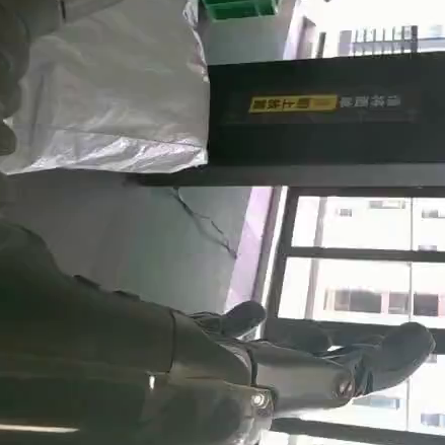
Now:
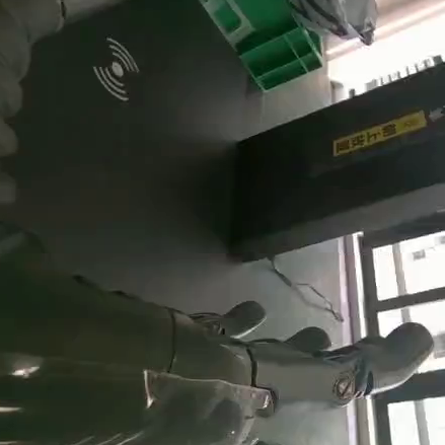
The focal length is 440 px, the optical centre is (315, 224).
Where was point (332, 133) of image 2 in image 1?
[254, 90]
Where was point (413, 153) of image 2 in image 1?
[315, 131]
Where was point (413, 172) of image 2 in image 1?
[310, 148]
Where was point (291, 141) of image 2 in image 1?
[216, 86]
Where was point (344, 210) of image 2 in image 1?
[242, 165]
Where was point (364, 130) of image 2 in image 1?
[282, 96]
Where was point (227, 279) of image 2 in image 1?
[125, 199]
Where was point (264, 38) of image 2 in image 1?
out of view
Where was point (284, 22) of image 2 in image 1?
out of view
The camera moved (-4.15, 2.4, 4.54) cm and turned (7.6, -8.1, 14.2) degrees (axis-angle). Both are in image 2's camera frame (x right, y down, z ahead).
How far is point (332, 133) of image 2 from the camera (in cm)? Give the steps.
Same point in image 1: (254, 90)
Lens distortion: small
Without the rotation = (254, 90) rotated by (-7.6, 8.1, -14.2) degrees = (294, 163)
Parallax in x = 294 - 332 = -38 px
Pixels from centre = 294 - 315 = -21 px
Depth = (focal length * move right - pixels from centre * move ahead) / parallax = (440 * (-4.15) - (-21) * 4.54) / (-38) = (-1826 - (-95.34)) / (-38) = -1730.66 / (-38) = 45.5 cm
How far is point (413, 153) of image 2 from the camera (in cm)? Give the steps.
Same point in image 1: (315, 131)
Lens distortion: small
Without the rotation = (315, 131) rotated by (-7.6, 8.1, -14.2) degrees = (361, 185)
Parallax in x = 361 - 413 = -52 px
Pixels from centre = 361 - 315 = 46 px
Depth = (focal length * move right - pixels from centre * move ahead) / parallax = (440 * (-4.15) - 46 * 4.54) / (-52) = (-1826 - 208.84) / (-52) = -2034.84 / (-52) = 39.1 cm
